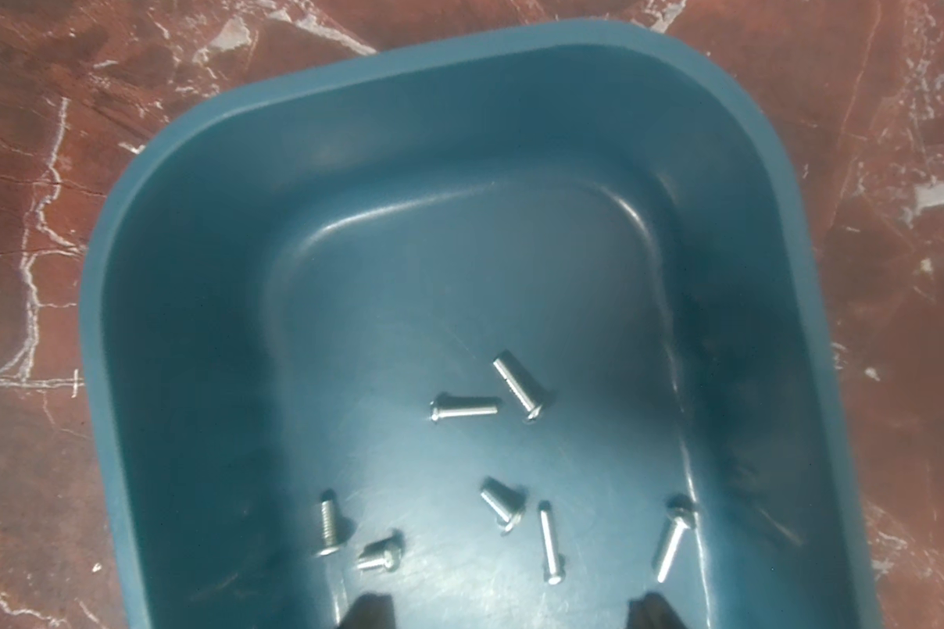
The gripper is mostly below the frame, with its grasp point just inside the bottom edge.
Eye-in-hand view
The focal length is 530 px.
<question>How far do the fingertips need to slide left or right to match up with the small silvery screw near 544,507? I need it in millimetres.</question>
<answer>Right 11 mm</answer>
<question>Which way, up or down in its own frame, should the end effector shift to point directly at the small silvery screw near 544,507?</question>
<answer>Down</answer>
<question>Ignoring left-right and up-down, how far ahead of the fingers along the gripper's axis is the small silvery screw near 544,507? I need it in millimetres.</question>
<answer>Approximately 73 mm</answer>
